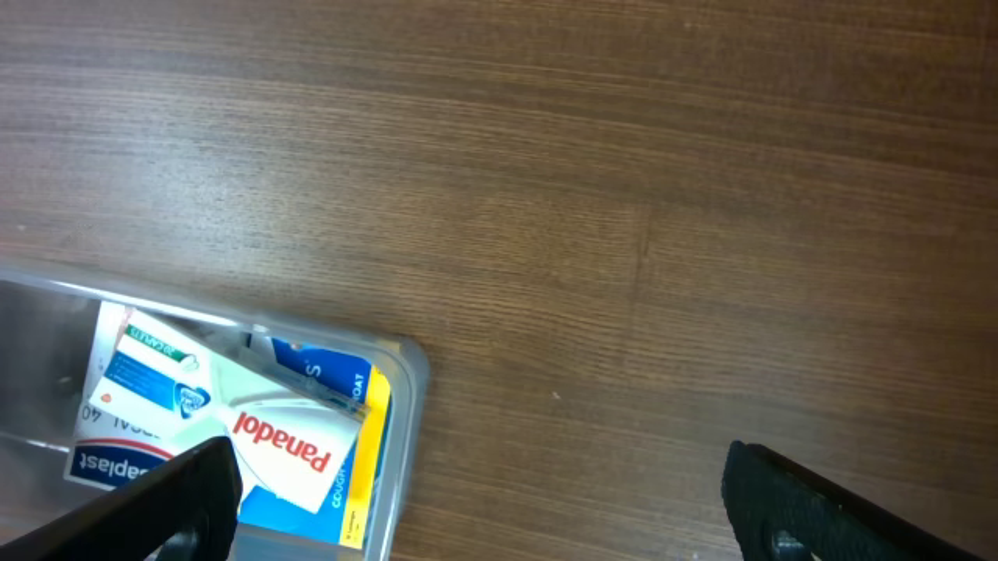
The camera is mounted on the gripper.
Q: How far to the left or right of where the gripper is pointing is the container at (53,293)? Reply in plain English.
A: The sideways correction needed to align the end effector with the container at (53,293) is 27.4 cm to the left.
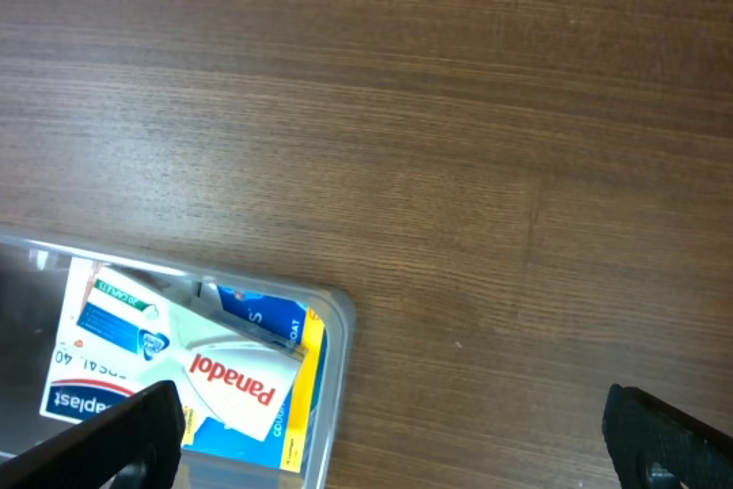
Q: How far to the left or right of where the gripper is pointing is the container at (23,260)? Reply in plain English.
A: The sideways correction needed to align the end effector with the container at (23,260) is 27.6 cm to the left.
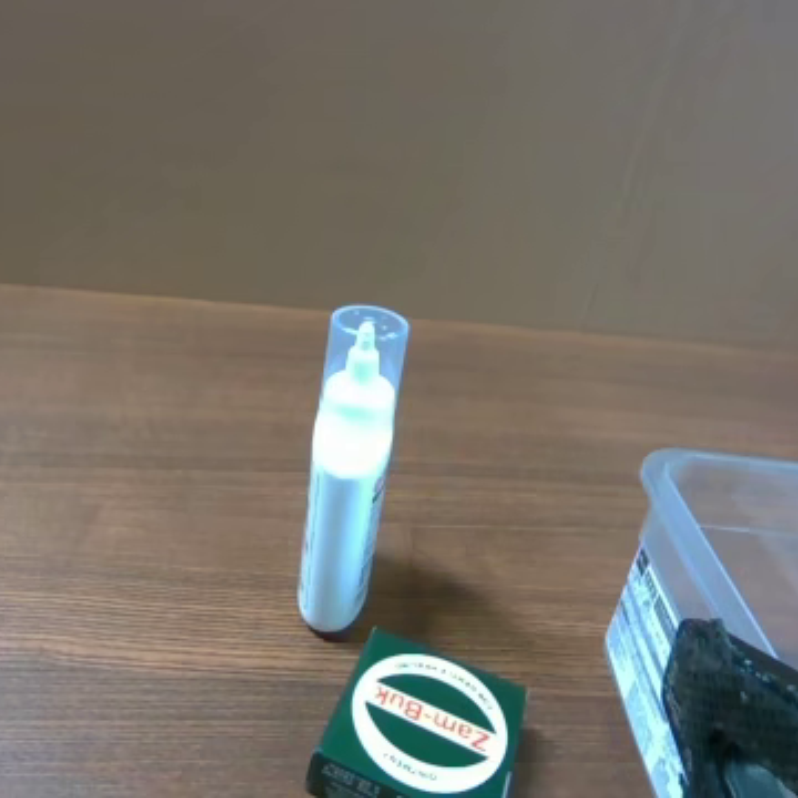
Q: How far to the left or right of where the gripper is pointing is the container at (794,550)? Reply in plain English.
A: The sideways correction needed to align the end effector with the container at (794,550) is 20.3 cm to the right.
